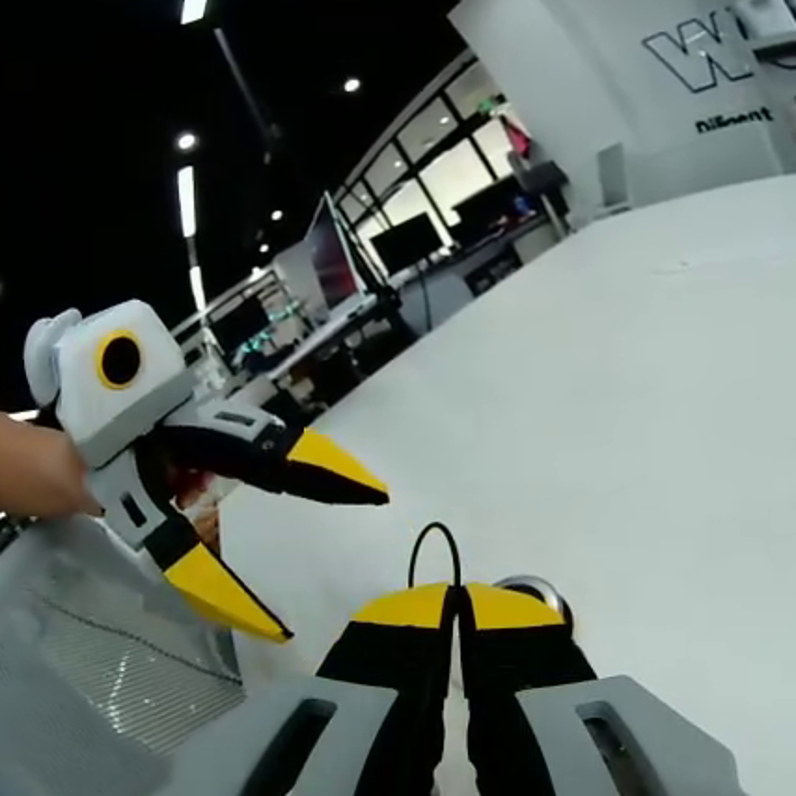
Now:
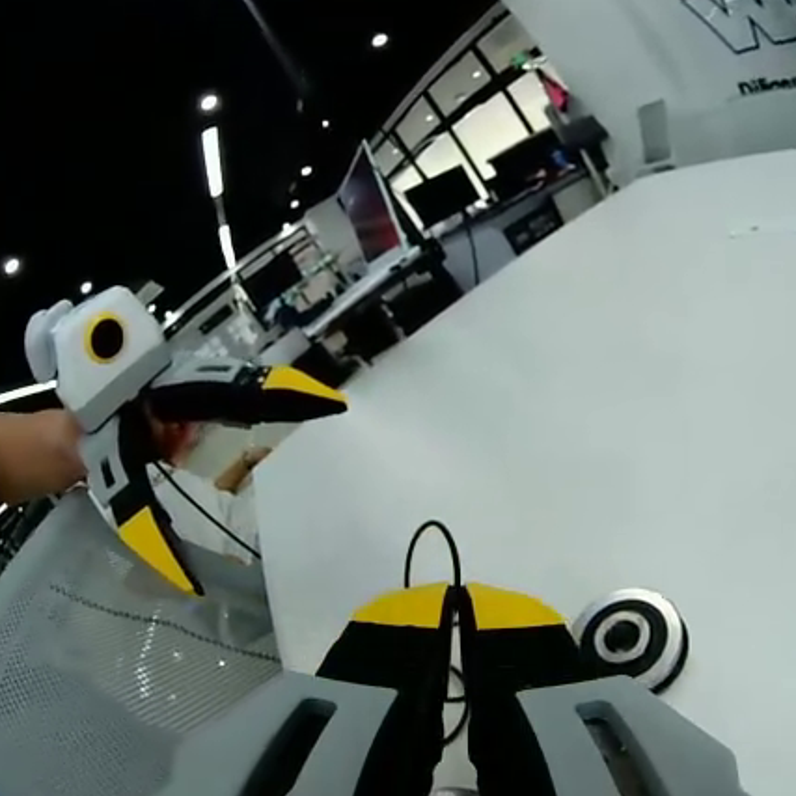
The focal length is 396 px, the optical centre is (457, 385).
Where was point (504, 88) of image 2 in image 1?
[470, 135]
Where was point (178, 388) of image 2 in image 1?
moved
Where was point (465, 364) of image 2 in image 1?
[410, 401]
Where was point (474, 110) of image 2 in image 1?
[441, 157]
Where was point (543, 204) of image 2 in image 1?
[503, 250]
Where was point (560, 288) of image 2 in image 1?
[501, 329]
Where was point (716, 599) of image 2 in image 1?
[607, 584]
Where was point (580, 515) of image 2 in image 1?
[493, 520]
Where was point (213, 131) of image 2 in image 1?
[189, 170]
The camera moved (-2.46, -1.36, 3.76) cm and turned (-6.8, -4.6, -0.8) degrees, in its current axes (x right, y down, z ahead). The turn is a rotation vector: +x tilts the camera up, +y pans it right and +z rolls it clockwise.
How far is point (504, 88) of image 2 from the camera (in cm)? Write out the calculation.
In image 1: (470, 135)
Lens distortion: too large to triangulate
Estimated depth ≈ 269.6 cm
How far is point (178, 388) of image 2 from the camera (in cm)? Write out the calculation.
In image 1: it moved, so can't triangulate
Estimated depth ≈ 18.4 cm
